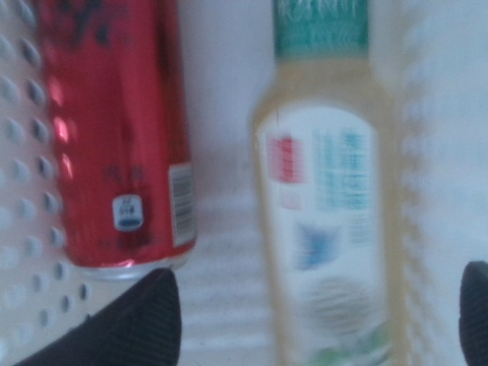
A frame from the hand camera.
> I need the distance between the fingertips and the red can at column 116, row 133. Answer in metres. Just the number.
0.102
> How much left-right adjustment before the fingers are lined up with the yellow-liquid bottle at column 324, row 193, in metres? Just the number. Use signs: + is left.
-0.004
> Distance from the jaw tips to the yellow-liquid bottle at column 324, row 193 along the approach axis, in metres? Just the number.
0.054
